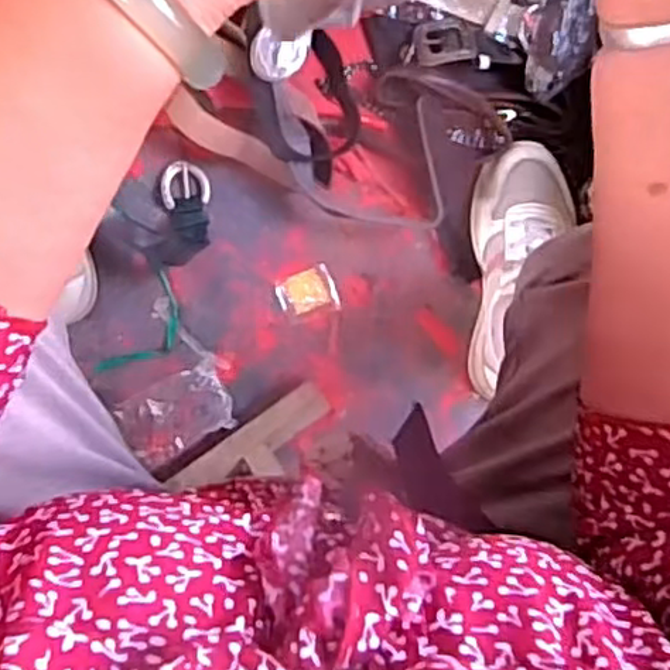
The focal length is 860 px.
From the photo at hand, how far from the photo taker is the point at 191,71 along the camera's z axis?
0.271 m

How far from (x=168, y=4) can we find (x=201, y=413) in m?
0.600

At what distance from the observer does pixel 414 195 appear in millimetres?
820

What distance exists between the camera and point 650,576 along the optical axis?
31.8cm

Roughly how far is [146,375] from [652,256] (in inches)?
23.54

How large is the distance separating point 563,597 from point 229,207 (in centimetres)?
57.8

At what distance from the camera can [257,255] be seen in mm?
821

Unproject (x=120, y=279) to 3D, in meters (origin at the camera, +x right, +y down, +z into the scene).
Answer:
(-0.203, -0.053, 0.809)

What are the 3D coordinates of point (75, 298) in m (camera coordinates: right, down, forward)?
(-0.235, -0.033, 0.772)

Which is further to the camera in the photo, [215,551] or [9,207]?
[215,551]

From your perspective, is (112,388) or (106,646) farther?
(112,388)

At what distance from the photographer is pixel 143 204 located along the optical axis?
799mm

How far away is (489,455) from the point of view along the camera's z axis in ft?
1.486

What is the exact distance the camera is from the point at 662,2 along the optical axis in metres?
0.261

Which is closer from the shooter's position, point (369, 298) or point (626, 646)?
point (626, 646)

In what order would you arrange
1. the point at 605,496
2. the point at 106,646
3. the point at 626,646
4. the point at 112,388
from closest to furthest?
the point at 106,646
the point at 626,646
the point at 605,496
the point at 112,388

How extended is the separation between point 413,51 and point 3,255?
0.589 m

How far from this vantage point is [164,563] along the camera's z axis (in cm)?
29.9

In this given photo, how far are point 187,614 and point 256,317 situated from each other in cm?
55.7

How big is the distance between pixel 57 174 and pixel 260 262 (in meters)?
0.559

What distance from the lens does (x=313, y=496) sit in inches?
13.34

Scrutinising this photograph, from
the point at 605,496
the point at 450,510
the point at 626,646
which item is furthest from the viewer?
the point at 450,510

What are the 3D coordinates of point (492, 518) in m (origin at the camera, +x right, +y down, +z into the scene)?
(0.079, 0.092, 0.442)
